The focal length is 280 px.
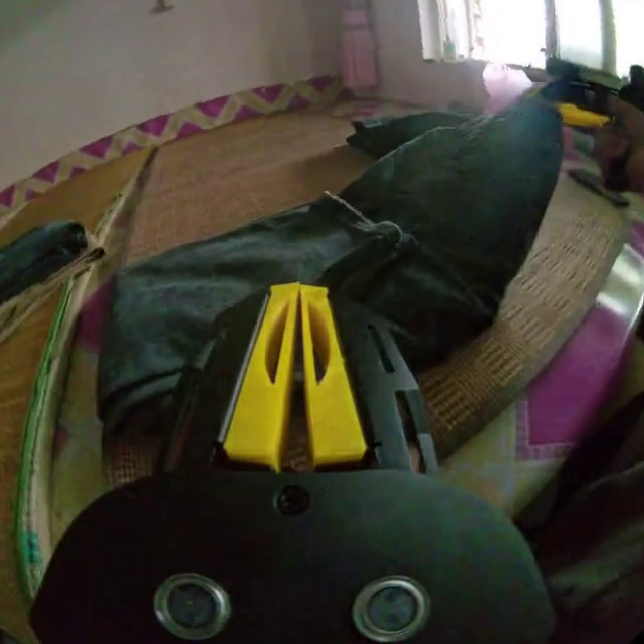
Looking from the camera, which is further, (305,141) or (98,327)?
(305,141)

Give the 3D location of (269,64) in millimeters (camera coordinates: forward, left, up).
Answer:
(1482, 351, 1826)

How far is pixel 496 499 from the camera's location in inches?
7.49

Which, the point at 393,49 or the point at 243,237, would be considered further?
the point at 393,49

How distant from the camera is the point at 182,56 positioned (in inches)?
47.52

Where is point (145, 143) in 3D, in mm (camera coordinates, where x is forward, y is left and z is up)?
(1489, 1236, 1223)

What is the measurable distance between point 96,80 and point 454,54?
228.6cm

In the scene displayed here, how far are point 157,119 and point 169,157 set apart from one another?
2.519ft

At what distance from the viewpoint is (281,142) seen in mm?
979

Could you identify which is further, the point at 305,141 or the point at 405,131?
the point at 305,141

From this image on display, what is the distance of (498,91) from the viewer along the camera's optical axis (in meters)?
0.728

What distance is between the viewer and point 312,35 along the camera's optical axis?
1409mm

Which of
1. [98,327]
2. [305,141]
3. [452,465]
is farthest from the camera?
[305,141]

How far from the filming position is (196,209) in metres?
0.593

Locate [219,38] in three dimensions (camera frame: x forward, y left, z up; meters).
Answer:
(1.216, 0.670, 1.885)

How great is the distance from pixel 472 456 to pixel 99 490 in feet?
1.180

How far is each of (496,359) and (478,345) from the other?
26mm

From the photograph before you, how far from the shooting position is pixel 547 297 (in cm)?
32.0

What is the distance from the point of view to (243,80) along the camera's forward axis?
150.2 cm

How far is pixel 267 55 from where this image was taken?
142.9cm

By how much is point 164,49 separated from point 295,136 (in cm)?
134.1

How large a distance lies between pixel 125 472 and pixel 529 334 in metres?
0.459

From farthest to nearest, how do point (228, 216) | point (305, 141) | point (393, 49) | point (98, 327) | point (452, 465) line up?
point (393, 49), point (305, 141), point (228, 216), point (98, 327), point (452, 465)
